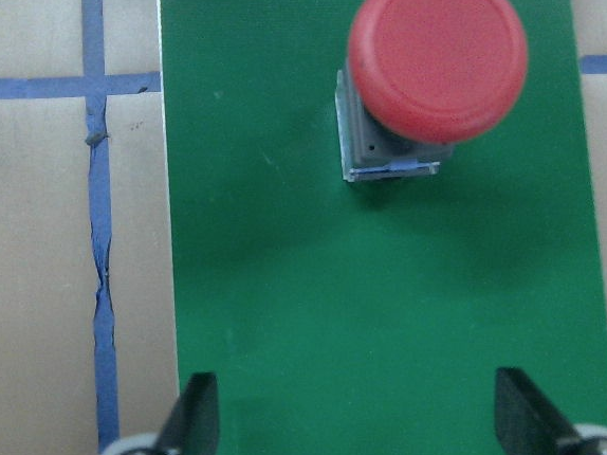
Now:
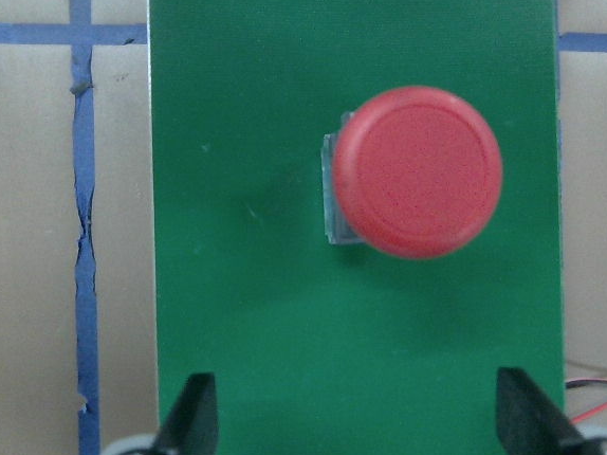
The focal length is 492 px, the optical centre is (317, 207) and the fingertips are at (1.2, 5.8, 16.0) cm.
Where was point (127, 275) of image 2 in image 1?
[146, 327]
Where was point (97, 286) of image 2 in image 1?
[116, 339]
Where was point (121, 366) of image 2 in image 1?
[142, 420]
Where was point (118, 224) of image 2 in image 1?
[137, 275]
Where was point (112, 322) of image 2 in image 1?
[132, 376]
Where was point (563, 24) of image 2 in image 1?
[580, 48]
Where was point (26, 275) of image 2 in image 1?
[44, 332]
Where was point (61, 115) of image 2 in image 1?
[77, 167]
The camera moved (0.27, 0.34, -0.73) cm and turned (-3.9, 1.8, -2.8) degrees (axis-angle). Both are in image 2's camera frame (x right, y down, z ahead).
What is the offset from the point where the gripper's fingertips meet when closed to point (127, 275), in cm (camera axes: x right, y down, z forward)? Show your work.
In image 1: (146, 327)
Lens distortion: small
Without the rotation = (146, 327) rotated by (3.9, -1.8, 2.8) degrees = (126, 284)
Parallax in y = 284 - 275 = 9 px, too small to triangulate
Estimated depth ≈ 24.1 cm
Right of the camera = (x - centre x) × depth / focal length = (127 - 317) × 24.1 / 492 = -9.3 cm
Down from the camera = (y - centre y) × depth / focal length = (275 - 207) × 24.1 / 492 = 3.3 cm
From the fingertips = (right, down, depth) - fingertips = (-9.3, 3.3, 24.1) - (1.2, 5.8, 16.0) = (-10.5, -2.5, 8.1) cm
Between the fingers? no
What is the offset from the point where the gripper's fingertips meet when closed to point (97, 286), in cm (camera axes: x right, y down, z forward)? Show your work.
In image 1: (116, 339)
Lens distortion: small
Without the rotation = (116, 339) rotated by (3.9, -1.8, 2.8) degrees = (96, 295)
Parallax in y = 295 - 286 = 9 px, too small to triangulate
Estimated depth ≈ 23.9 cm
Right of the camera = (x - centre x) × depth / focal length = (97 - 317) × 23.9 / 492 = -10.7 cm
Down from the camera = (y - centre y) × depth / focal length = (286 - 207) × 23.9 / 492 = 3.8 cm
From the fingertips = (right, down, depth) - fingertips = (-10.7, 3.8, 23.9) - (1.2, 5.8, 16.0) = (-11.9, -2.0, 7.9) cm
Between the fingers? no
